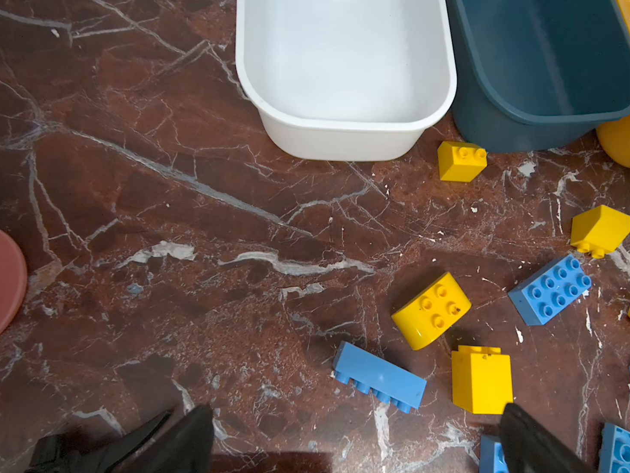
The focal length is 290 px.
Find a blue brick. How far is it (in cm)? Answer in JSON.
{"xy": [550, 289], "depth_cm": 24.8}
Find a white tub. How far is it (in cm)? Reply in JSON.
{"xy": [346, 67], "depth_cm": 28.8}
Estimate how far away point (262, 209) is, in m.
0.247
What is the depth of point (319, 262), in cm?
24.5
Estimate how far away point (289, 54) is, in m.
0.281
